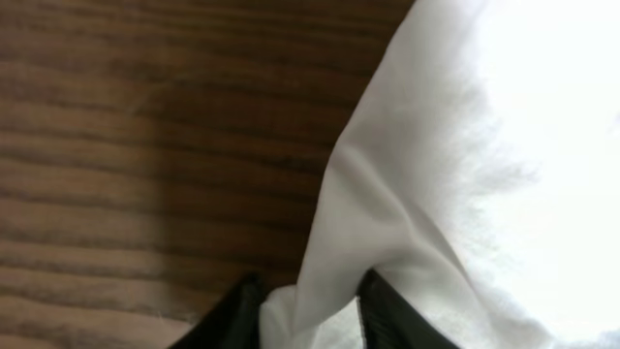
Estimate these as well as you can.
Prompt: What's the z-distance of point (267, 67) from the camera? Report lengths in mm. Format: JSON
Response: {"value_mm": 91}

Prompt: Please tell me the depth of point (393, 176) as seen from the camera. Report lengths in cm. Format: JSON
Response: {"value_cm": 9.8}

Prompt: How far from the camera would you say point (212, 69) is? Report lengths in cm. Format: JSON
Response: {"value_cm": 9.0}

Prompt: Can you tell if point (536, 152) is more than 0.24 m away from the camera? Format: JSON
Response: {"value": false}

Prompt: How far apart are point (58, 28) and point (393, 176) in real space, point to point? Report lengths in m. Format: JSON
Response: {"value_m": 0.104}

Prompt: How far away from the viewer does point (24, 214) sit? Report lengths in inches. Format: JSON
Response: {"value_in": 3.6}

